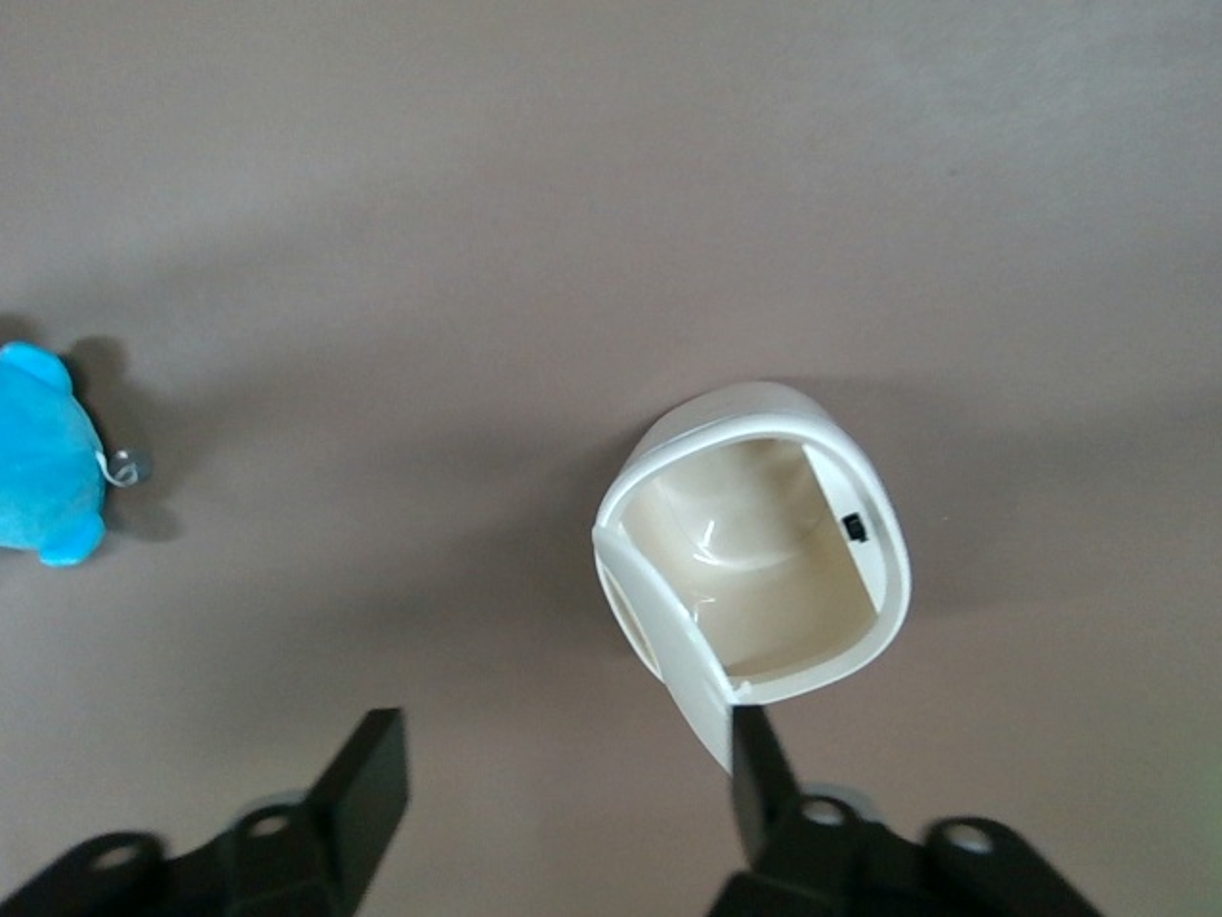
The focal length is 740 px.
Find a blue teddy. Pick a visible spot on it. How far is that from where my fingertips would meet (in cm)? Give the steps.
Where the fingertips would meet: at (573, 713), depth ≈ 15.5 cm
Blue teddy: at (52, 459), depth ≈ 44.7 cm
Forward = object depth - fingertip depth = 44.7 - 15.5 = 29.2 cm
Right of the fingertips ≈ -33.8 cm
Down from the fingertips ≈ -5.4 cm
Distance = √(forward² + right² + down²) = √(29.2² + (-33.8)² + (-5.4)²) = 45.0 cm
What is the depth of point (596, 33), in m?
0.393
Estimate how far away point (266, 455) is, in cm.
48.9
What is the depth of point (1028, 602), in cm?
44.5
